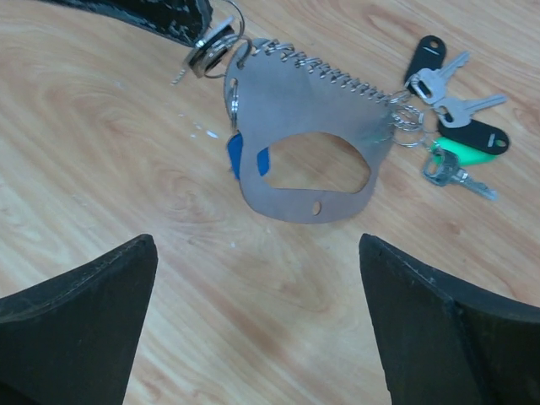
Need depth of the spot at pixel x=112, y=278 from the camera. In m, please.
I'd say 0.105 metres.
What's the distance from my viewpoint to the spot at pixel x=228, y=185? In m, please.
I'd say 0.248 metres.
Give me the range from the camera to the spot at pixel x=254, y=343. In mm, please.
Its depth is about 231 millimetres.
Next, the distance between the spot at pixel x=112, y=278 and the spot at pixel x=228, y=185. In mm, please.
I get 148 millimetres.
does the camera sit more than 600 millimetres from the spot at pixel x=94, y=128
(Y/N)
N
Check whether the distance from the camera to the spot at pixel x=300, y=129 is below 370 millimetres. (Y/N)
Y
